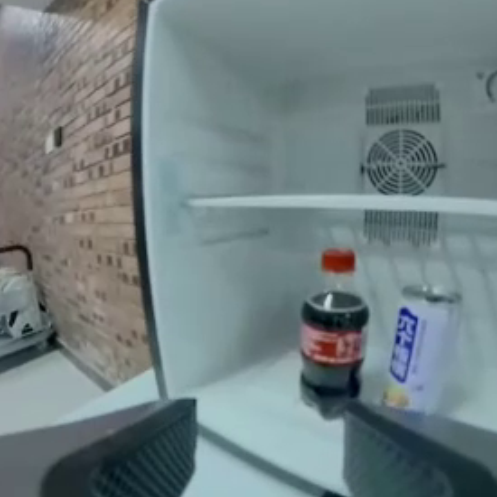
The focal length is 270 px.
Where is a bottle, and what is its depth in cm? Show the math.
Position in the image: (335, 317)
Edges: (300, 330), (363, 335)
Size in the image = √((363 - 300)² + (335 - 330)²) = 63 px
Physical size ≈ 5.3 cm
Depth = focal length · physical size / size in the image = 270 · 5.3 / 63 = 22.7 cm
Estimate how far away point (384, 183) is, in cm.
29.2
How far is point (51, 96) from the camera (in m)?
1.14
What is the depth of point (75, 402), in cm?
130.4
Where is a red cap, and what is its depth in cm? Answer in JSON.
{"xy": [338, 259], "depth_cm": 21.8}
